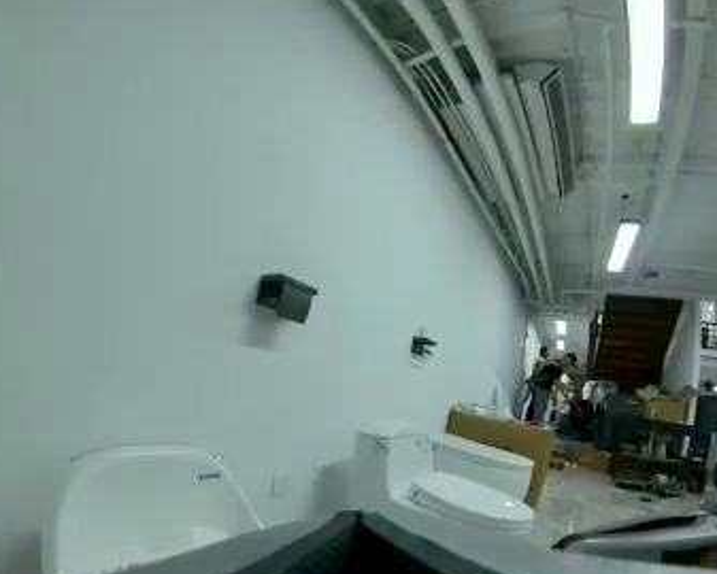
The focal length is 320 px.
From the lens, pixel (426, 158) is about 7.1 ft away.
Pixel (613, 260) sits 10.9 ft from the camera.
Comparing pixel (467, 339) with pixel (513, 356), the object at greater depth is pixel (513, 356).
